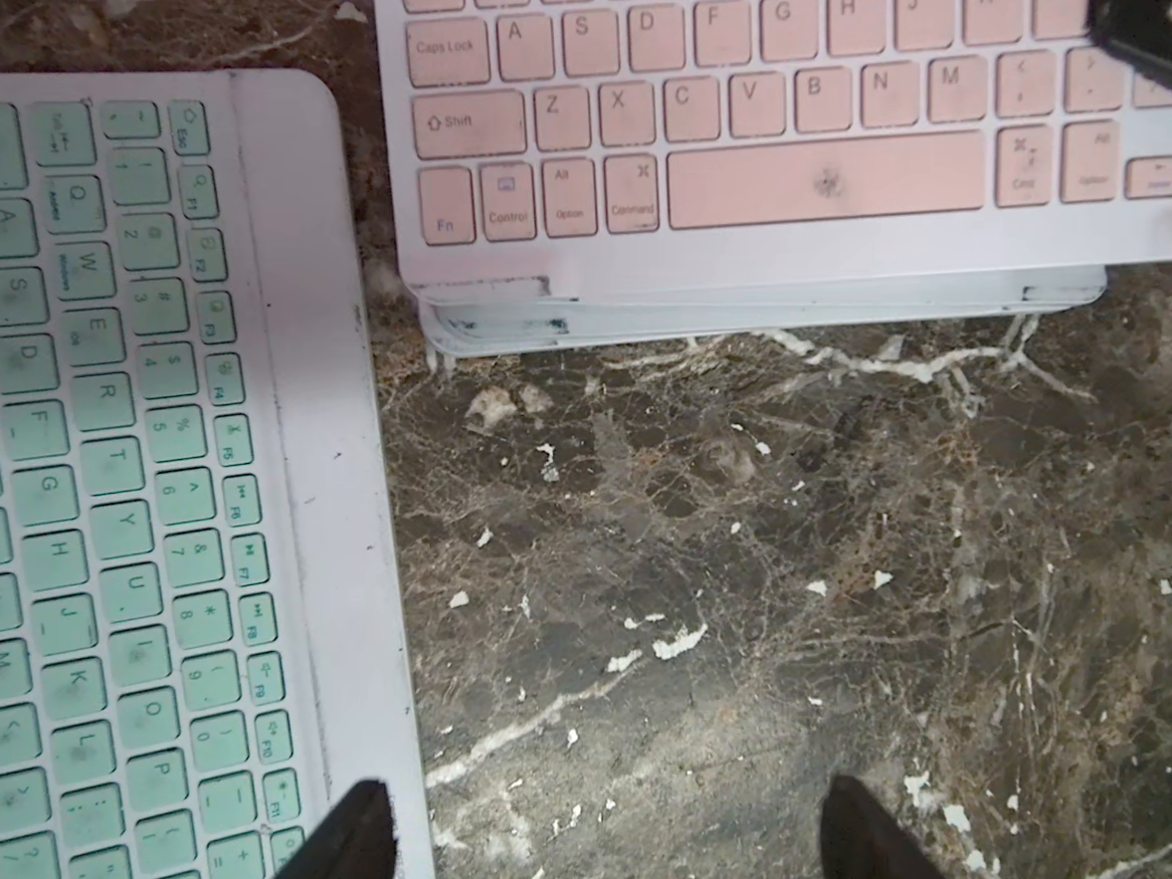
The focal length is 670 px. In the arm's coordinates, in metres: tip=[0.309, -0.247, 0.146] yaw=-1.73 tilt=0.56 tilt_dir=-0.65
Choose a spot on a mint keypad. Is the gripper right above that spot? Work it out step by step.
Mint keypad: at (56, 528)
Spot straight below the gripper: (488, 607)
Offset right in the image ≈ -0.121 m
Offset up in the image ≈ 0.028 m
Image right, in the arm's axes = (cos(yaw), sin(yaw)) = (cos(-1.73), sin(-1.73)) = (-0.159, -0.987)
Image up, in the arm's axes = (-sin(yaw), cos(yaw)) = (0.987, -0.159)
Move = offset right × image right + offset up × image up = -0.121 × (-0.159, -0.987) + 0.028 × (0.987, -0.159) = (0.047, 0.115) m
Target = tip + move = (0.309, -0.247) + (0.047, 0.115) = (0.356, -0.132) m
Length of the move = √(0.047² + 0.115²) = 0.124 m
Lined up (within 0.02 m)? 0.124 ≥ 0.02, so no
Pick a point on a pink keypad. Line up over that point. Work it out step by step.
Pink keypad: at (799, 62)
Spot straight below the gripper: (488, 607)
Offset right in the image ≈ 0.071 m
Offset up in the image ≈ 0.143 m
Image right, in the arm's axes = (cos(yaw), sin(yaw)) = (cos(-1.73), sin(-1.73)) = (-0.159, -0.987)
Image up, in the arm's axes = (-sin(yaw), cos(yaw)) = (0.987, -0.159)
Move = offset right × image right + offset up × image up = 0.071 × (-0.159, -0.987) + 0.143 × (0.987, -0.159) = (0.130, -0.093) m
Target = tip + move = (0.309, -0.247) + (0.130, -0.093) = (0.439, -0.340) m
Length of the move = √(0.130² + (-0.093)²) = 0.160 m
Lined up before the move (within 0.02 m)? 0.160 ≥ 0.02, so no
